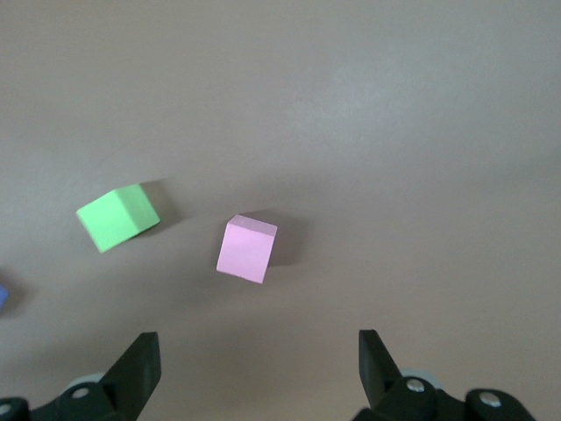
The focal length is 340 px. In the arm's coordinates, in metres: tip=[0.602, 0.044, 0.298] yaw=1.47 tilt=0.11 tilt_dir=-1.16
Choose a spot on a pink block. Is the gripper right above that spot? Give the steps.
Pink block: at (248, 240)
Where the gripper would land: (294, 218)
Offset right in the picture ≈ -0.052 m
Offset up in the picture ≈ -0.016 m
Picture right, in the arm's axes = (cos(yaw), sin(yaw)) = (cos(1.47), sin(1.47)) = (0.101, 0.995)
Picture up, in the arm's axes = (-sin(yaw), cos(yaw)) = (-0.995, 0.101)
Move = offset right × picture right + offset up × picture up = -0.052 × (0.101, 0.995) + (-0.016) × (-0.995, 0.101) = (0.011, -0.053) m
Goal = tip + move = (0.602, 0.044) + (0.011, -0.053) = (0.613, -0.009) m
Distance to move = √(0.011² + (-0.053)²) = 0.054 m
Lined up (within 0.02 m)? 0.054 ≥ 0.02, so no
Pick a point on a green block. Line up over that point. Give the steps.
Green block: at (121, 214)
Where the gripper would land: (294, 218)
Offset right in the picture ≈ -0.208 m
Offset up in the picture ≈ 0.014 m
Picture right, in the arm's axes = (cos(yaw), sin(yaw)) = (cos(1.47), sin(1.47)) = (0.101, 0.995)
Picture up, in the arm's axes = (-sin(yaw), cos(yaw)) = (-0.995, 0.101)
Move = offset right × picture right + offset up × picture up = -0.208 × (0.101, 0.995) + 0.014 × (-0.995, 0.101) = (-0.035, -0.206) m
Goal = tip + move = (0.602, 0.044) + (-0.035, -0.206) = (0.567, -0.162) m
Distance to move = √((-0.035)² + (-0.206)²) = 0.209 m
Lined up before the move (within 0.02 m)? 0.209 ≥ 0.02, so no
